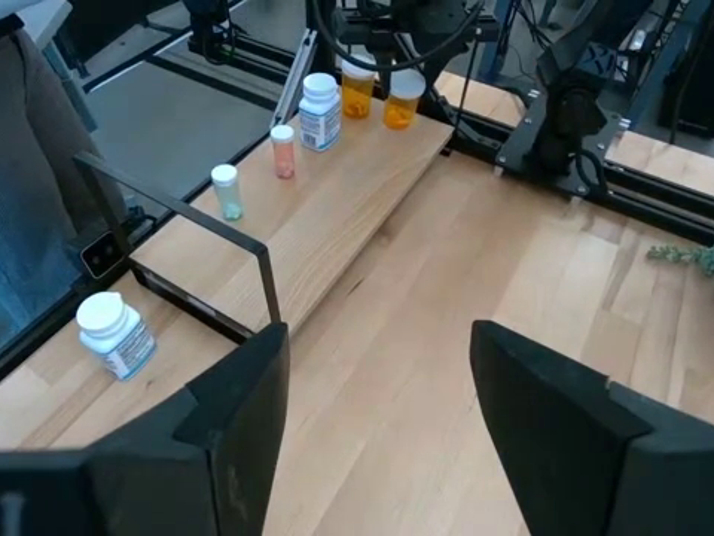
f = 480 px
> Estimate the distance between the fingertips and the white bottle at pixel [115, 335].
That's about 38.1 centimeters.
